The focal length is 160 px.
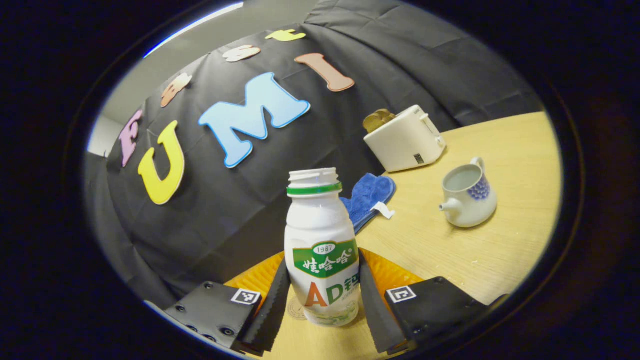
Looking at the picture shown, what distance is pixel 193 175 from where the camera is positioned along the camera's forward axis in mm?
439

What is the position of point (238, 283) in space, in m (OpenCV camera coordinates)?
(-0.054, 0.075, 0.075)

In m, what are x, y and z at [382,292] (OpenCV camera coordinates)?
(0.036, 0.073, 0.068)

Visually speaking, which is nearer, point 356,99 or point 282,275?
point 282,275

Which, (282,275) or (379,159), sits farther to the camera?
(379,159)

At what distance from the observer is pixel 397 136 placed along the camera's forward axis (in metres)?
0.373

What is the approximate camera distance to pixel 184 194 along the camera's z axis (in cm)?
43.6

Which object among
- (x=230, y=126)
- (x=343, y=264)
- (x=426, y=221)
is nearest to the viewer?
(x=343, y=264)

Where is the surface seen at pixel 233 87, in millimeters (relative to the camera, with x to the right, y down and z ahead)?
(-329, -412, 437)

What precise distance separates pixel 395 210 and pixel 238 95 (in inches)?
25.25

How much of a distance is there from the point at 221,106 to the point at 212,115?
0.162 ft

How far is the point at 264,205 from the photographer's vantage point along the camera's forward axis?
18.44 inches

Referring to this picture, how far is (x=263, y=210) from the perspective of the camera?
46.9 cm

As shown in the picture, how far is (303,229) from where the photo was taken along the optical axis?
9.5cm

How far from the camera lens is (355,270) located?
0.101m

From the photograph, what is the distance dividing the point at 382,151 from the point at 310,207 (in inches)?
16.69

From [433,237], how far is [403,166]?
30.0cm

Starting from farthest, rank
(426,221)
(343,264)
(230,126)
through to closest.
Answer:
(230,126)
(426,221)
(343,264)

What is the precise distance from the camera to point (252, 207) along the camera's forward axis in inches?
18.31

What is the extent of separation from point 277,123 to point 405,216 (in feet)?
1.500

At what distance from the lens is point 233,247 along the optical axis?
0.467 meters

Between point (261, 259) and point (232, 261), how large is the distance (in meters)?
0.123
